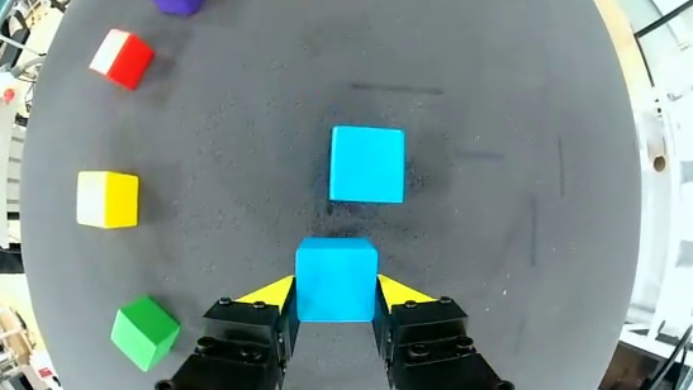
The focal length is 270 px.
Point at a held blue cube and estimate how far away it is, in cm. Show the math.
Position in the image: (335, 279)
Opposite edges: (295, 280), (375, 280)
Size in pixels = 375 - 295 = 80 px
True size ≈ 2.9 cm
Distance from the camera = focal length · true size / size in pixels = 270 · 2.9 / 80 = 9.8 cm
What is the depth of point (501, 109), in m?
0.144
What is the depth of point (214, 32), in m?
0.137
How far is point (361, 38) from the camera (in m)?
0.141
